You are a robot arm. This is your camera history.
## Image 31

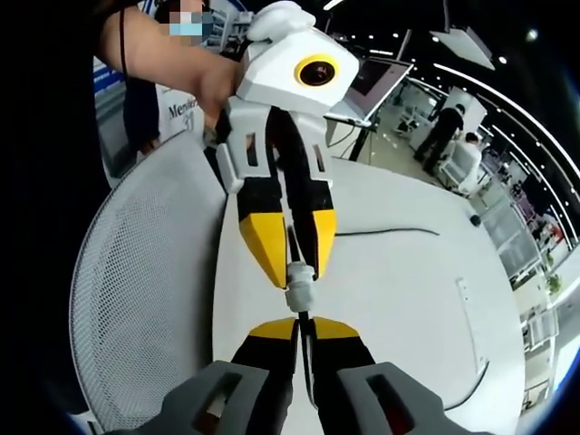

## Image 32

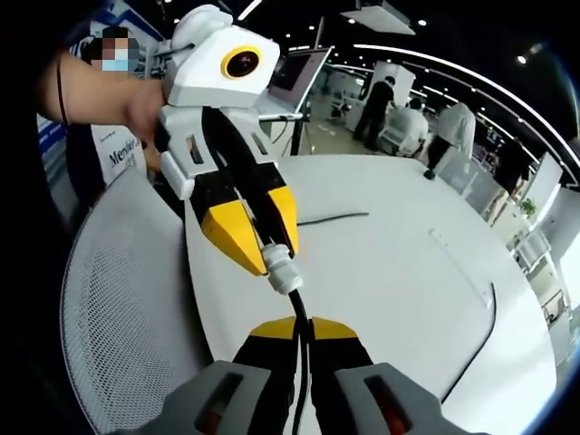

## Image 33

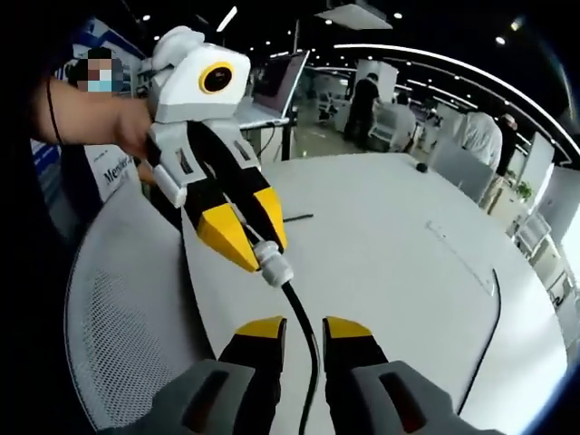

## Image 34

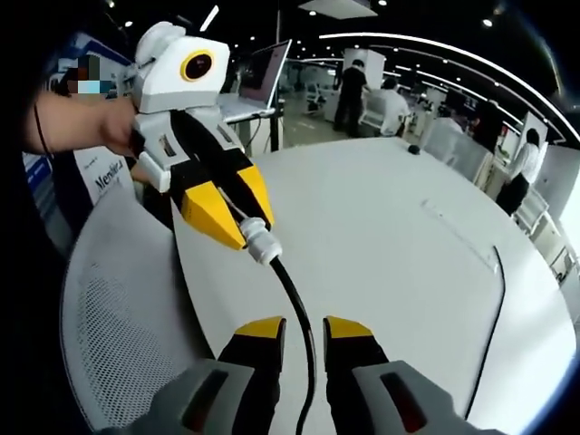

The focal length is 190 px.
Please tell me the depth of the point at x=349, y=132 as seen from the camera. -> Around 313.1 centimeters
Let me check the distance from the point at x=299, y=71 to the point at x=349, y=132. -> Around 278.8 centimeters
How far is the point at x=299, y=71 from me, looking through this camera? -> Around 399.0 centimeters
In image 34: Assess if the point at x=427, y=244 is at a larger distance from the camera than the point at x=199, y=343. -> Yep
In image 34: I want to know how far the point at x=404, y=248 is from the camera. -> Around 33.7 centimeters
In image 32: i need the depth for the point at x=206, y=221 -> Around 10.2 centimeters
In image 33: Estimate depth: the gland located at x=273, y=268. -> Around 11.9 centimeters
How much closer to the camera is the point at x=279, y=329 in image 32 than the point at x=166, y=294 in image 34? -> 14.0 centimeters
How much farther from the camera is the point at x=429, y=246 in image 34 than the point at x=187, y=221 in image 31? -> 7.8 centimeters
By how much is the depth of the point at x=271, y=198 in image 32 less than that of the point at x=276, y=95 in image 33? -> 39.8 centimeters
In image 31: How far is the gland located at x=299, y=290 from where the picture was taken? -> Around 11.1 centimeters
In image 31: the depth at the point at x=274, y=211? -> Around 11.1 centimeters
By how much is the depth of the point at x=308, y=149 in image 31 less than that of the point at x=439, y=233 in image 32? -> 32.2 centimeters
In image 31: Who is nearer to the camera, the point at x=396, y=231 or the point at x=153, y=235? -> The point at x=153, y=235
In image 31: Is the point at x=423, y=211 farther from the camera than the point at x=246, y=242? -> Yep
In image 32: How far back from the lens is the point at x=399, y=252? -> Around 37.5 centimeters
